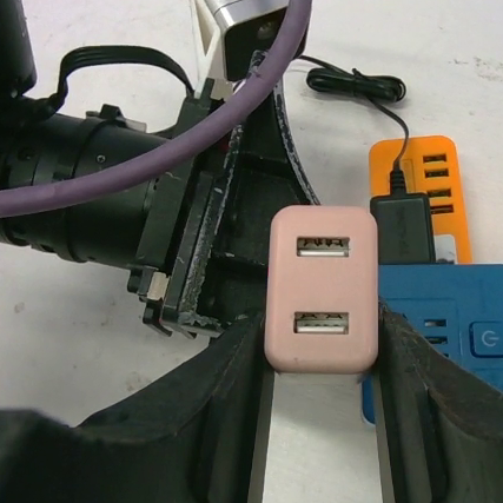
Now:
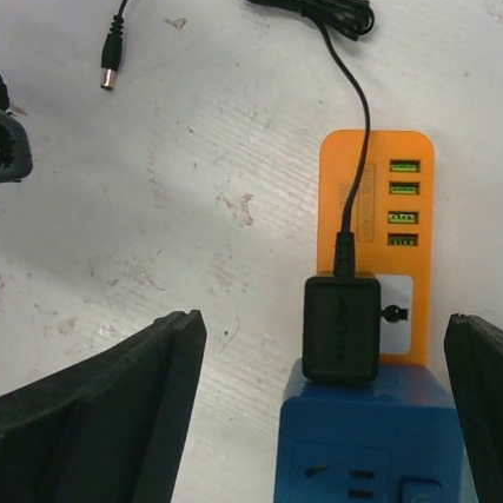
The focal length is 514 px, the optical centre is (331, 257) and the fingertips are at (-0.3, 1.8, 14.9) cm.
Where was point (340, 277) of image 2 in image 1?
[396, 196]
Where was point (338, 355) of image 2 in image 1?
[403, 251]
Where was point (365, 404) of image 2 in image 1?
[429, 266]
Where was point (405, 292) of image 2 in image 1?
[450, 248]
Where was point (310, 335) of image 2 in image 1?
[380, 239]
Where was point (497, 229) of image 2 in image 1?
out of view
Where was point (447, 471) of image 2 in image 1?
out of view
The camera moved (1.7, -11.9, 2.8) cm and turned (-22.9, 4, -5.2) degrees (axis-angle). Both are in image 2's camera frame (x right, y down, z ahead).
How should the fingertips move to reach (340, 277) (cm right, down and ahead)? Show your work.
Same point in image 1: (396, 196)
Lens distortion: small
Without the rotation = (396, 196) rotated by (22.9, -4, 5.2) degrees = (382, -28)
Shift in y = -28 − 277 = -305 px
Pixels from centre = -28 − 257 = -285 px
Depth = (focal length × move down − pixels from centre × move ahead) / shift = (514 × (-11.9) − (-285) × 2.8) / (-305) = (-6116.6 − (-798)) / (-305) = -5318.6 / (-305) = 17.4 cm
Right of the camera = (x − centre x) × depth / focal length = (340 − 331) × 17.4 / 514 = 0.3 cm
Down from the camera = (y − centre y) × depth / focal length = (277 − 257) × 17.4 / 514 = 0.7 cm
From the fingertips = (right, down, depth) − fingertips = (0.3, 0.7, 17.4) − (-0.3, 1.8, 14.9) = (0.6, -1.1, 2.5) cm
Would closing now pinch that exact spot? no
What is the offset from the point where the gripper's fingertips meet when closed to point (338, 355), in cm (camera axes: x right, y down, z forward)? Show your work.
Same point in image 1: (403, 251)
Lens distortion: small
Without the rotation = (403, 251) rotated by (22.9, -4, 5.2) degrees = (381, 40)
Shift in y = 40 − 355 = -315 px
Pixels from centre = 40 − 257 = -217 px
Depth = (focal length × move down − pixels from centre × move ahead) / shift = (514 × (-11.9) − (-217) × 2.8) / (-315) = (-6116.6 − (-607.6)) / (-315) = -5509 / (-315) = 17.5 cm
Right of the camera = (x − centre x) × depth / focal length = (338 − 331) × 17.5 / 514 = 0.2 cm
Down from the camera = (y − centre y) × depth / focal length = (355 − 257) × 17.5 / 514 = 3.3 cm
From the fingertips = (right, down, depth) − fingertips = (0.2, 3.3, 17.5) − (-0.3, 1.8, 14.9) = (0.5, 1.5, 2.6) cm
Would closing now pinch that exact spot? no
